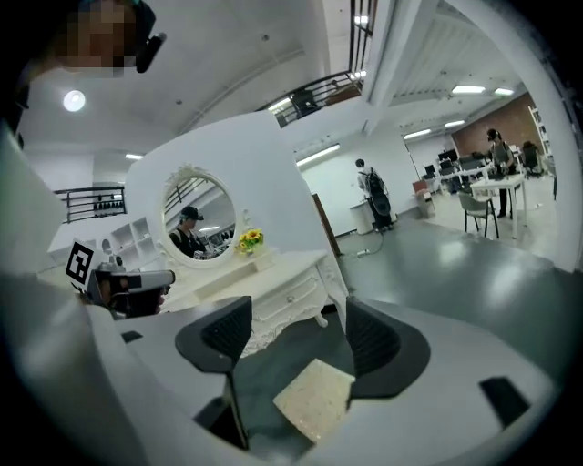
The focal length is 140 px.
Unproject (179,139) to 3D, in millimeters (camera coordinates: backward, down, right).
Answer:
(-1074, -1008, -1242)

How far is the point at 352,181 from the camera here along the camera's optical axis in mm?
3408

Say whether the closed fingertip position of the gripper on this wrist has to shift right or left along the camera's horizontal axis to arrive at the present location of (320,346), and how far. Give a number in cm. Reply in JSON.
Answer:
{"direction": "right", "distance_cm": 21.5}

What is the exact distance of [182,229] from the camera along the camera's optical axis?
76.6cm

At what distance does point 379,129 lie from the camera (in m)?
2.924

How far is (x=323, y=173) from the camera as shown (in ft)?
11.748

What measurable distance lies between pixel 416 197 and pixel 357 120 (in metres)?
2.495

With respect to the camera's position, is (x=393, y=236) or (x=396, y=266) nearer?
(x=396, y=266)

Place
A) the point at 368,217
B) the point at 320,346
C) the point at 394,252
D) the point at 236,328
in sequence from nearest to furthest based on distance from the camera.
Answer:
the point at 236,328 → the point at 320,346 → the point at 394,252 → the point at 368,217

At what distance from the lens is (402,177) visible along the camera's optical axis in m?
3.039

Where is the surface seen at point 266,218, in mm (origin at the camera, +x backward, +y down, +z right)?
(-997, -97, -202)

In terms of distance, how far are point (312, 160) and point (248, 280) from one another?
3739 mm

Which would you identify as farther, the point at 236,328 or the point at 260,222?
the point at 260,222

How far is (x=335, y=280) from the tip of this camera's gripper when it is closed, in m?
0.686

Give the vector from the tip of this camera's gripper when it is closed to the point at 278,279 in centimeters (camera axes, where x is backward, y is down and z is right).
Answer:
(-46.0, 15.1, -6.0)

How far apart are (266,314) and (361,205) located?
326.8 cm

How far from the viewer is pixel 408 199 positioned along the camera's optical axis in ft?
10.250

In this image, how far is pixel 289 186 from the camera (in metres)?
1.064

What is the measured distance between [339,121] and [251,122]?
219.6 centimetres

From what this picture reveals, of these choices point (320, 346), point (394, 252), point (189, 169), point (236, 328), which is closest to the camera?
point (236, 328)

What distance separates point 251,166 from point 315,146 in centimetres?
278.4

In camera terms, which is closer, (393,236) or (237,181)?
(237,181)

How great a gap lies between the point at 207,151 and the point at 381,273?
2.328 m

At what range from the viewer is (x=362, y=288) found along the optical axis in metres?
1.403

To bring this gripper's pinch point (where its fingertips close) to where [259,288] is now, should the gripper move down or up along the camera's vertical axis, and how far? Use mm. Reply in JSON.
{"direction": "down", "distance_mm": 184}

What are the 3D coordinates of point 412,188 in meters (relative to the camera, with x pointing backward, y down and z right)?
(-3.038, -1.200, 3.278)

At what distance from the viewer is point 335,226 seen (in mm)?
3786
